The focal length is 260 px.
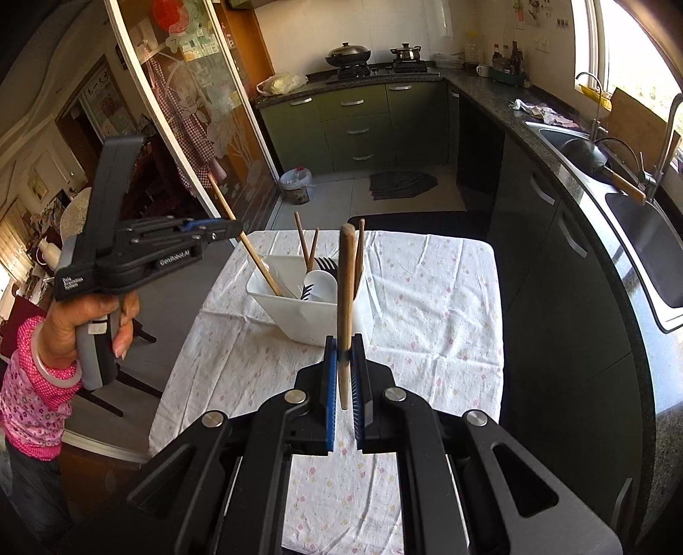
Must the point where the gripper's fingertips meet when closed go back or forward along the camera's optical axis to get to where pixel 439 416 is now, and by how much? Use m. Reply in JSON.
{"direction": "back", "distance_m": 0.057}

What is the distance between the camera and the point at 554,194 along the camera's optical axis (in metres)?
0.474

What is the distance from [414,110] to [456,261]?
57.87 inches

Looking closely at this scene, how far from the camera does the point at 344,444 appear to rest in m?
0.319

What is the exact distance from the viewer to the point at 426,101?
1.340 meters

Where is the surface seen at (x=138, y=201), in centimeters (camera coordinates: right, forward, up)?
(-199.1, 196.6, 80.2)

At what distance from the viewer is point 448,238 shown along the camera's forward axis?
49.9cm

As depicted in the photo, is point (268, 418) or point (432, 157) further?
point (432, 157)

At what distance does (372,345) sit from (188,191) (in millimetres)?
1716

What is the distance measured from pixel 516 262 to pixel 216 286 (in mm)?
945

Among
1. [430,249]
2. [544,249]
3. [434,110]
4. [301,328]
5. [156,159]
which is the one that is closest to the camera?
[301,328]

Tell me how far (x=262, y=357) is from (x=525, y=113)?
47.61 inches

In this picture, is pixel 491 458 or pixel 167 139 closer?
pixel 491 458

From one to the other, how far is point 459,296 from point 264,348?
13.82 inches

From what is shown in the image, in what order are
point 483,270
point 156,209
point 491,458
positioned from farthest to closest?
point 156,209
point 483,270
point 491,458

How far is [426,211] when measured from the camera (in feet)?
5.128

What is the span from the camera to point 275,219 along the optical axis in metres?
1.860

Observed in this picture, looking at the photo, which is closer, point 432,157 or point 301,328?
point 301,328

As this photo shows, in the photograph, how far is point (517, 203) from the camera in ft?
2.365

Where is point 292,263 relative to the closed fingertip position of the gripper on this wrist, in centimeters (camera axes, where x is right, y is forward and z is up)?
(-6.2, 20.9, 6.1)

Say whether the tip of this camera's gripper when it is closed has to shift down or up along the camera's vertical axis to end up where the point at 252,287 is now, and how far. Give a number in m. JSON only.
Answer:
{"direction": "up", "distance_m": 0.029}

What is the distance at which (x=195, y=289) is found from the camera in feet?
5.344

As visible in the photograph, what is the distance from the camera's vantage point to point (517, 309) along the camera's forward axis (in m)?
0.786

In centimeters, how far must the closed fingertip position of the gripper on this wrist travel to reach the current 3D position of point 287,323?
24.4

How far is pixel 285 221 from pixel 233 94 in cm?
97.8

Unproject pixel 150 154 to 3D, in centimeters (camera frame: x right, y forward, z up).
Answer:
(-153.9, 154.2, 103.5)

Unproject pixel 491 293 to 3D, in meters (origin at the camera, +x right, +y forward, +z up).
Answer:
(0.266, 0.405, -0.019)
